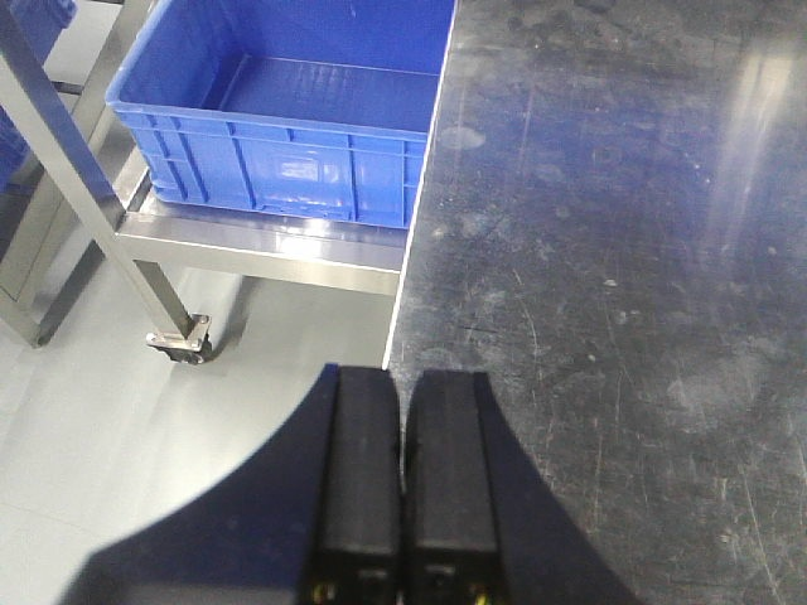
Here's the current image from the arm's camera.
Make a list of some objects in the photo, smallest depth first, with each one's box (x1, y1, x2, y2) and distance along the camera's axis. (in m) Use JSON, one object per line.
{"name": "metal rack", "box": [0, 0, 406, 363], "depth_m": 0.732}
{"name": "blue plastic crate", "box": [107, 0, 454, 228], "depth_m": 0.945}

